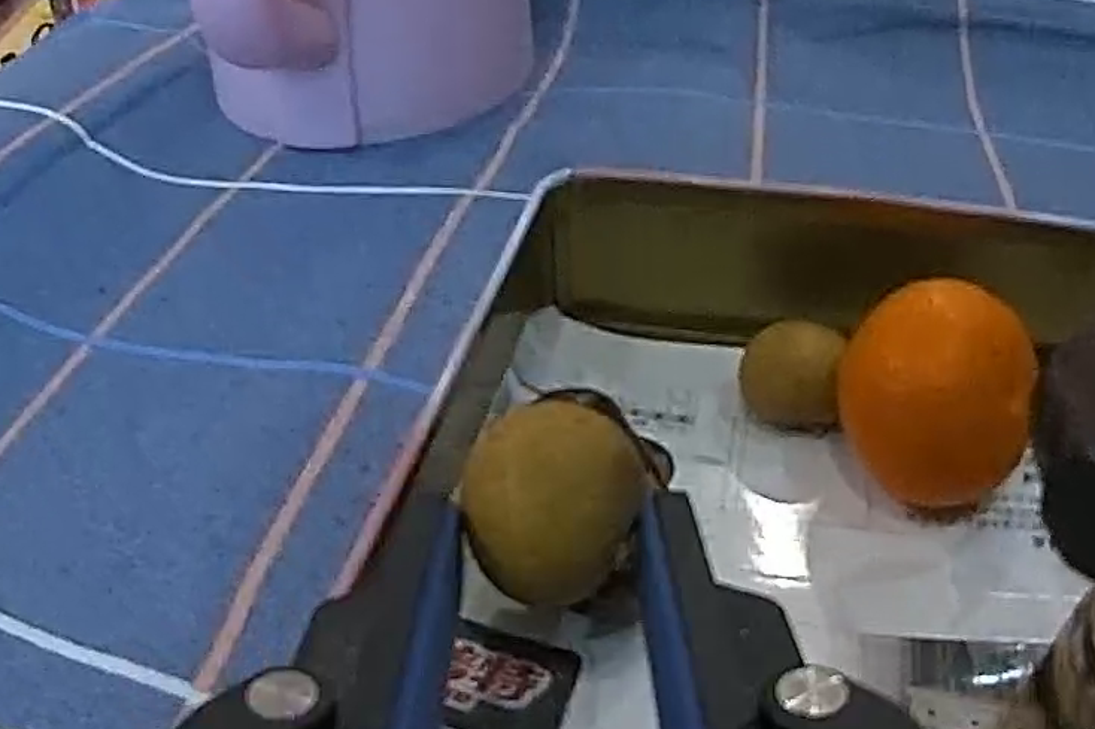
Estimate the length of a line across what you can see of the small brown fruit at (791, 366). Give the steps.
Real size ≈ 2.5 cm
Edge pixels: (783, 431), (797, 319)
Apparent size = √((797 - 783)² + (431 - 319)²) = 113 px
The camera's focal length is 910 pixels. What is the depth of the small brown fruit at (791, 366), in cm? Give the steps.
Distance = focal length · real size / apparent size = 910 · 2.5 / 113 = 20.1 cm
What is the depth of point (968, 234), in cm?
19.3
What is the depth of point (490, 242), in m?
0.270
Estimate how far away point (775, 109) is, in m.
0.337
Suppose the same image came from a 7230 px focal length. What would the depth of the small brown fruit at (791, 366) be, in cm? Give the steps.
Distance = focal length · real size / apparent size = 7230 · 2.5 / 113 = 160.0 cm
